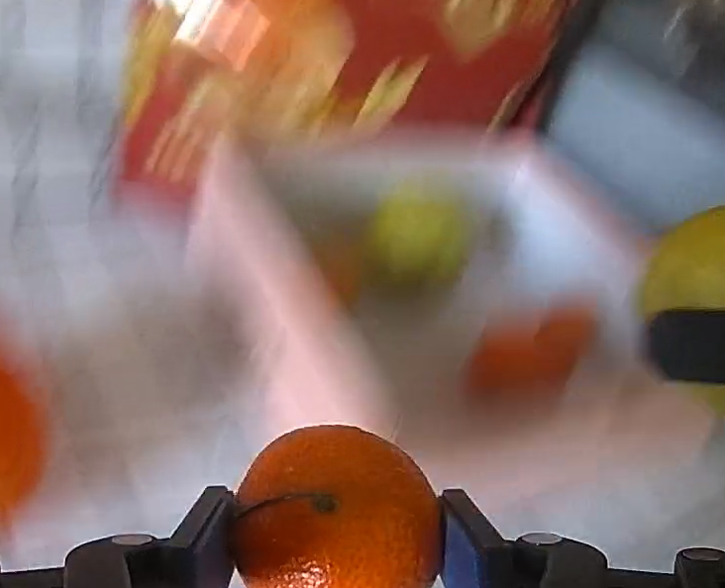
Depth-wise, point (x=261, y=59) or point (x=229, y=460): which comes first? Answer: Point (x=229, y=460)
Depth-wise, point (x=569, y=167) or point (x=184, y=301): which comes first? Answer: Point (x=184, y=301)
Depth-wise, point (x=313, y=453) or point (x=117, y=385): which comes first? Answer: Point (x=313, y=453)
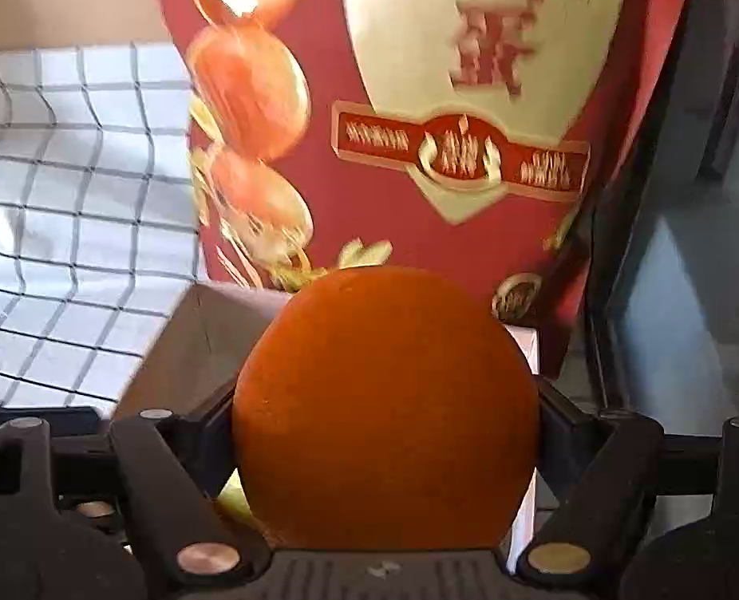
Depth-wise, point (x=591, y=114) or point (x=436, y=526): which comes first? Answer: Point (x=436, y=526)
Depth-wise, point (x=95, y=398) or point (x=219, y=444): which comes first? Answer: Point (x=219, y=444)
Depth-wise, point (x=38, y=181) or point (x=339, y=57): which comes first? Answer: Point (x=339, y=57)
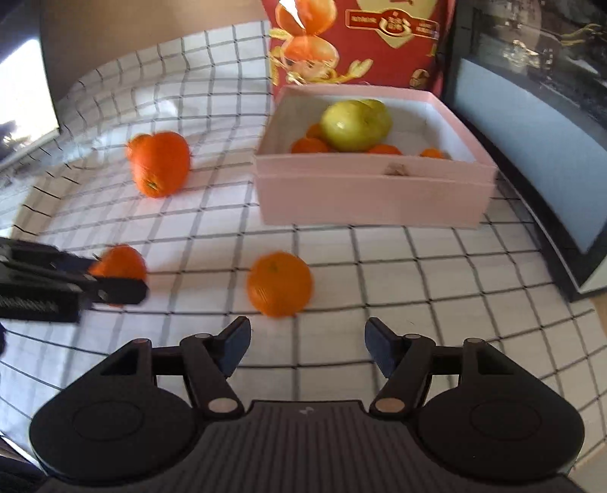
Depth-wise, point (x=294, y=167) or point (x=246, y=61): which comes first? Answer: Point (x=294, y=167)
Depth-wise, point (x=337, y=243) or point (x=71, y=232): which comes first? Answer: Point (x=337, y=243)
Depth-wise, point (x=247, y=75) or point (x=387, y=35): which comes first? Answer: Point (x=387, y=35)
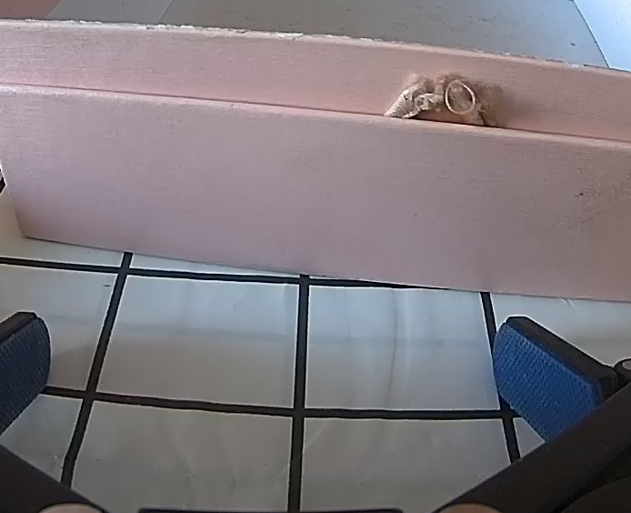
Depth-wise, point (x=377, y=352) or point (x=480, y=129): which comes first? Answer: Point (x=480, y=129)
